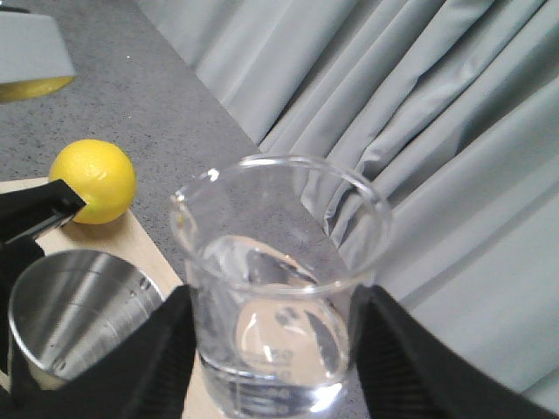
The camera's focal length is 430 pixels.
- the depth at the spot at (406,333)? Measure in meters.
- 0.089 meters.
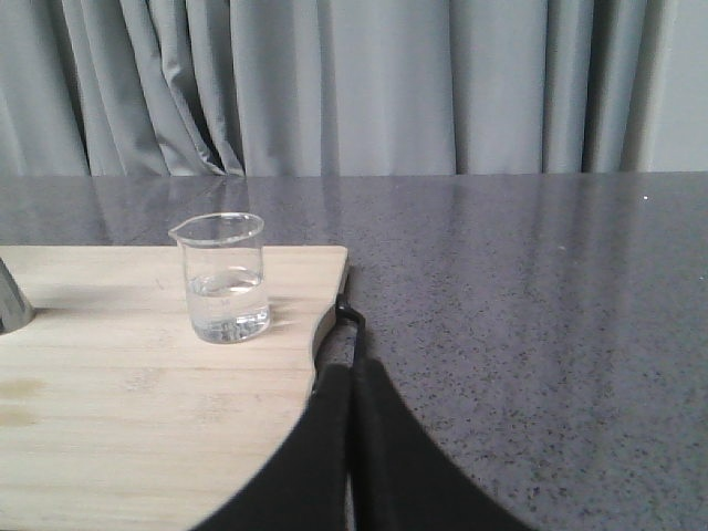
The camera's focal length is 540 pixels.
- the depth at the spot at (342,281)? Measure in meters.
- 0.385 meters.
